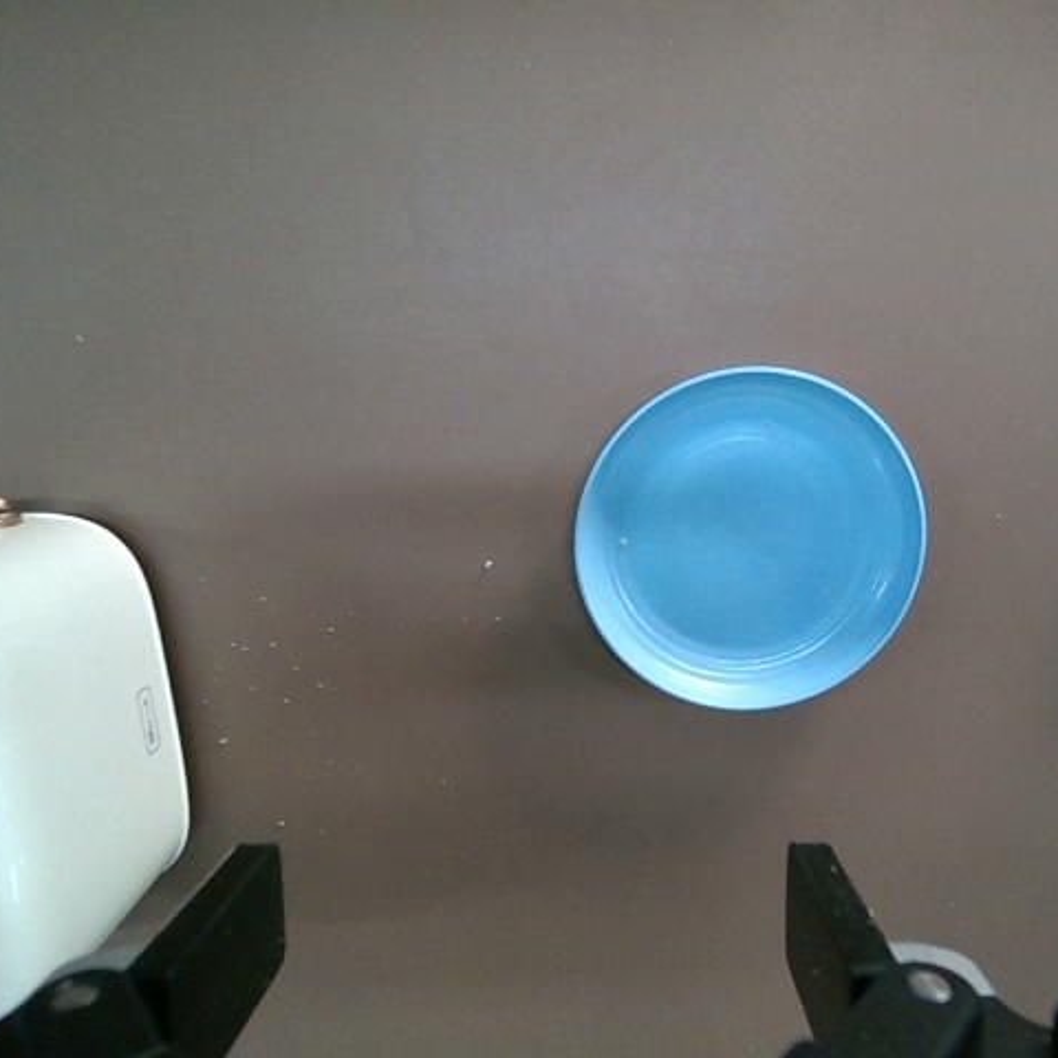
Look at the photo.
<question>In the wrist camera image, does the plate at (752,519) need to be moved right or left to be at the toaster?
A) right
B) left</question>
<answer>B) left</answer>
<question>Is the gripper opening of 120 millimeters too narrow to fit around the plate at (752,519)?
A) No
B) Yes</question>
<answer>B) Yes</answer>
